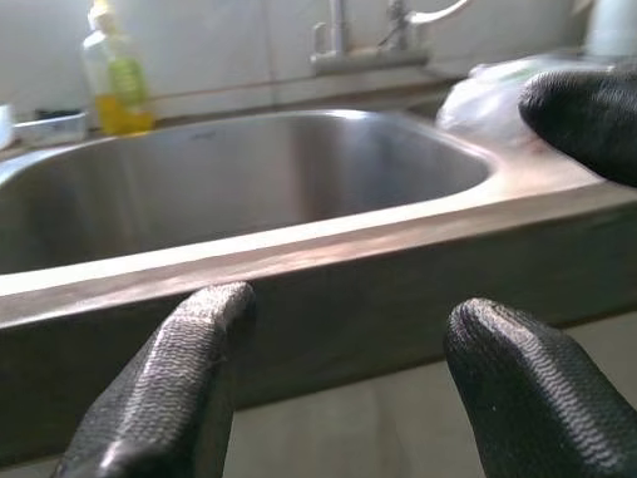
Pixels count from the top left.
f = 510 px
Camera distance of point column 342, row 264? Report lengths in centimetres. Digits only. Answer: 25.3
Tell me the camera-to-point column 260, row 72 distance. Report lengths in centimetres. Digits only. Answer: 74.7
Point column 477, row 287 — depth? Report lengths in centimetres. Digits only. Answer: 27.9
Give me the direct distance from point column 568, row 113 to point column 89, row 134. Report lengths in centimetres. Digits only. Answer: 67.6
